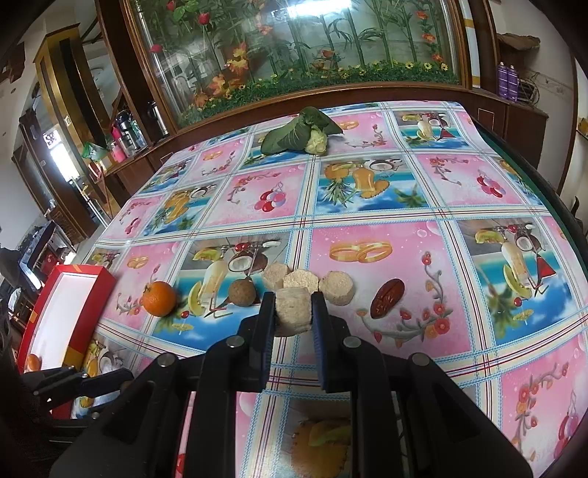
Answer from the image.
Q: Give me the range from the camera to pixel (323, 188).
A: around 26.9 centimetres
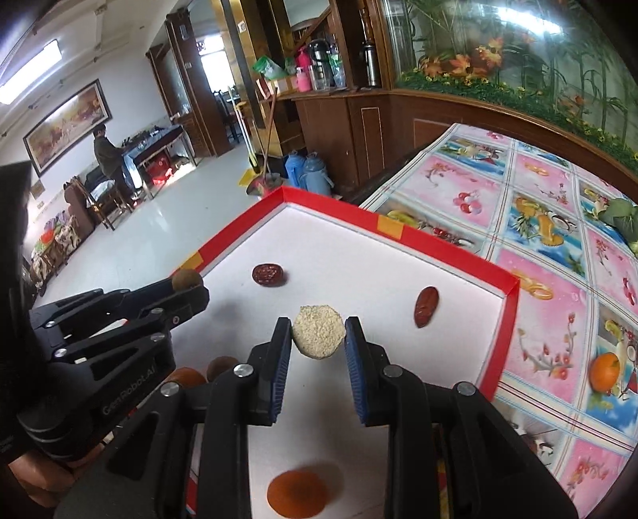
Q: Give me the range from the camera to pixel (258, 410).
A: around 6.5 centimetres
